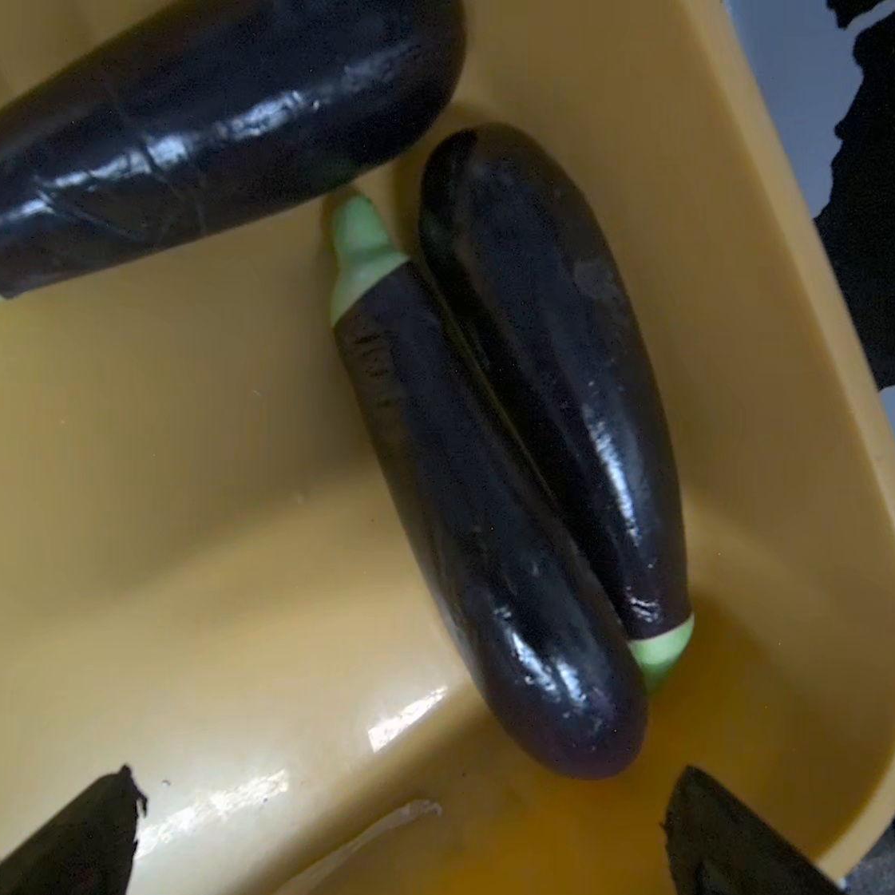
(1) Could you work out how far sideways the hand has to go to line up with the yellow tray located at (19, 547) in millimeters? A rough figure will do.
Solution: left: 101
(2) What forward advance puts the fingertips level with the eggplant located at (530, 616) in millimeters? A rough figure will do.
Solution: 43
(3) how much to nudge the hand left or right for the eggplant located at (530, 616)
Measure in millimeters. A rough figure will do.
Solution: right: 33
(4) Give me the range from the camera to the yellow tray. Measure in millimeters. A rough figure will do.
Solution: 144
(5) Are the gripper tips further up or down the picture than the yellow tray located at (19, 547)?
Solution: down
